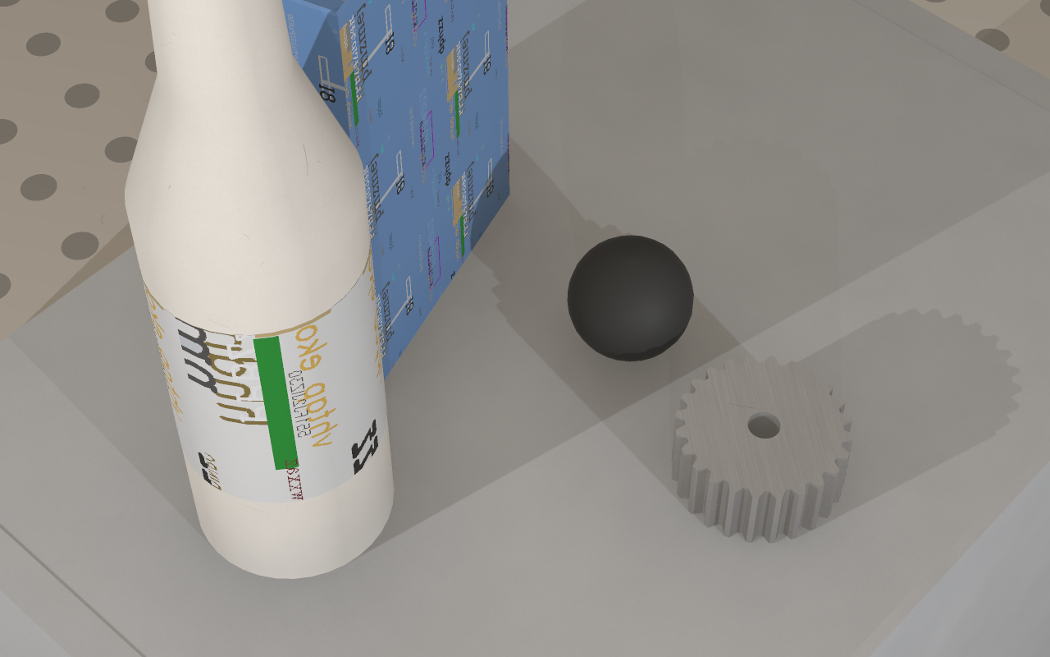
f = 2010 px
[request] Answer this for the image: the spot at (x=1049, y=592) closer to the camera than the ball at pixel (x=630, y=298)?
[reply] No.
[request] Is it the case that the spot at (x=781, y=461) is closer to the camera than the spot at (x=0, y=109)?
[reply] Yes.
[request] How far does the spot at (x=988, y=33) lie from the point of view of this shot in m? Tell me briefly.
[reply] Roughly 1.152 meters.
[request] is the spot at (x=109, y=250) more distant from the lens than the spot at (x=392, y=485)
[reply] Yes.
